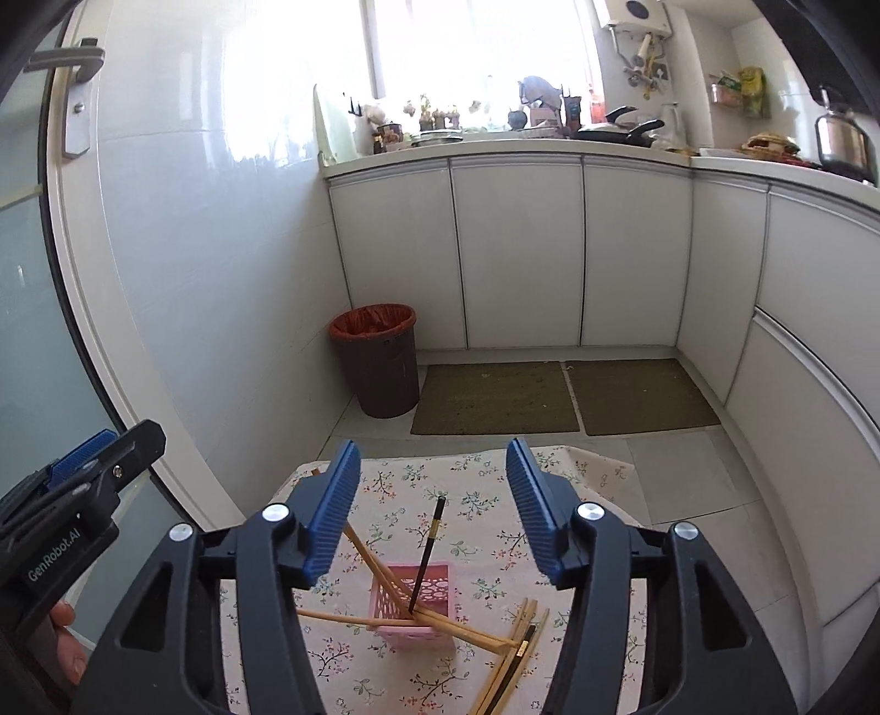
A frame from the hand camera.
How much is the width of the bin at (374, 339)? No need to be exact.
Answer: 22 centimeters
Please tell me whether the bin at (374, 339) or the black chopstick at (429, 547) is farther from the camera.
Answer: the bin
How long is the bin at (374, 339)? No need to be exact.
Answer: 36 centimeters
